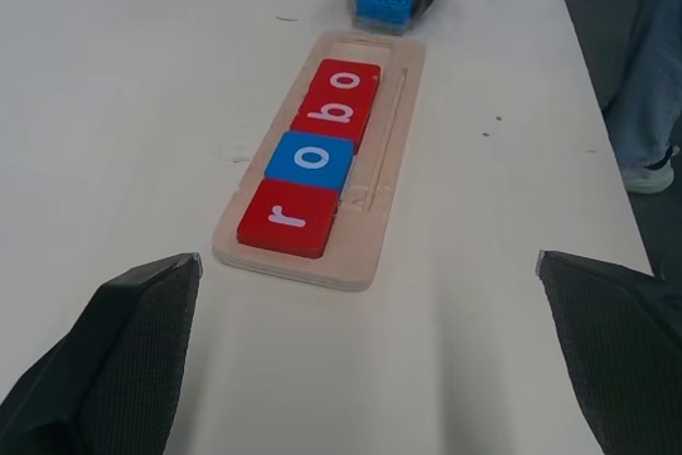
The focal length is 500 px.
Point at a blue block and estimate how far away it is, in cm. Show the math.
Pixel: (309, 159)
Edges: (275, 152), (348, 167)
Span in pixels = √((348 - 275)² + (167 - 152)²) = 75 px
Actual span ≈ 3.2 cm
Distance = focal length × actual span / span in pixels = 500 × 3.2 / 75 = 21.3 cm
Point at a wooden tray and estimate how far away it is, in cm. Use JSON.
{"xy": [348, 265], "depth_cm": 18.5}
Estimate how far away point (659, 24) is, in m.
0.925
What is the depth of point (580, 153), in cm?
23.8
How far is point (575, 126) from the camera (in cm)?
25.1
